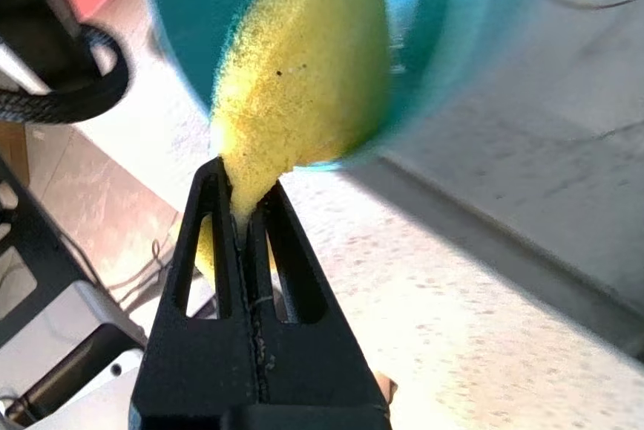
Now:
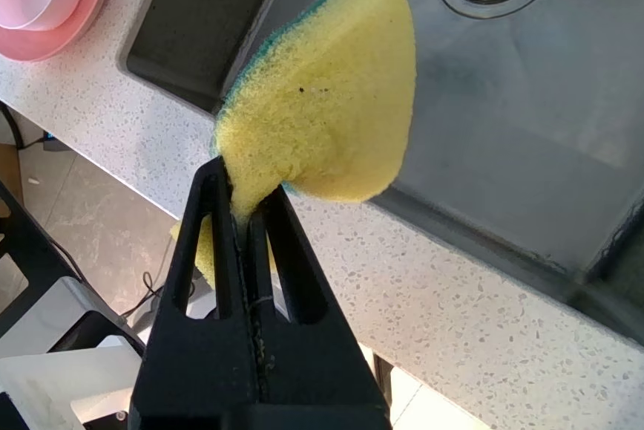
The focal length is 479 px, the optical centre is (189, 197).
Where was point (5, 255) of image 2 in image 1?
[11, 249]
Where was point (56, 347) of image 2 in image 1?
[66, 359]
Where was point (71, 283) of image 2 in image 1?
[84, 288]
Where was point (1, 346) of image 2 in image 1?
[7, 354]
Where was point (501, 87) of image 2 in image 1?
[596, 96]
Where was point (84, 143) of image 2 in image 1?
[105, 136]
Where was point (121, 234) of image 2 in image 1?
[128, 196]
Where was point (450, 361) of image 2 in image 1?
out of view
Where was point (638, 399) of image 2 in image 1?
out of view
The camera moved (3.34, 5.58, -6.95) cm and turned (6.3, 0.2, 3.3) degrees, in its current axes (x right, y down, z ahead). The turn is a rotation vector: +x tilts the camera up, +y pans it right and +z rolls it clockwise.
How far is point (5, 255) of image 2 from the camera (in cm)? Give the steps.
In image 1: (11, 249)
Lens distortion: small
With the camera's turn undone = (11, 249) rotated by (-6.3, -0.2, -3.3) degrees = (10, 314)
Shift in y = 314 - 255 = 59 px
Pixels from centre = 314 - 197 = 117 px
Depth = (focal length · move down - pixels from centre · move ahead) / shift = (479 · 5.58 - 117 · (-6.95)) / 59 = (2672.82 - (-813.15)) / 59 = 3485.97 / 59 = 59.1 cm
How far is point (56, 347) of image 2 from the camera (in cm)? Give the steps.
In image 1: (66, 359)
Lens distortion: small
With the camera's turn undone = (66, 359) rotated by (-6.3, -0.2, -3.3) degrees = (70, 428)
Shift in y = 428 - 347 = 81 px
Pixels from centre = 428 - 197 = 231 px
Depth = (focal length · move down - pixels from centre · move ahead) / shift = (479 · 5.58 - 231 · (-6.95)) / 81 = (2672.82 - (-1605.45)) / 81 = 4278.27 / 81 = 52.8 cm
